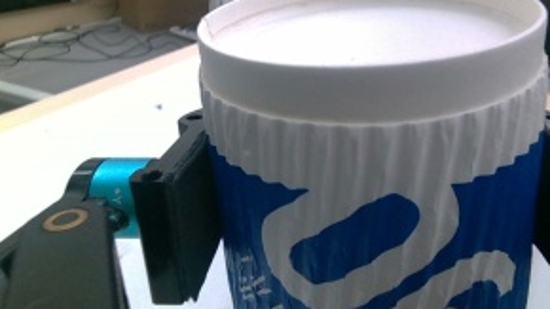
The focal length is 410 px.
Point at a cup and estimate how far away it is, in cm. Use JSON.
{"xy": [374, 72], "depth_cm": 5.7}
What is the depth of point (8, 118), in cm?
41.2
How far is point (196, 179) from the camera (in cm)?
8.1
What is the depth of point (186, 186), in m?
0.078
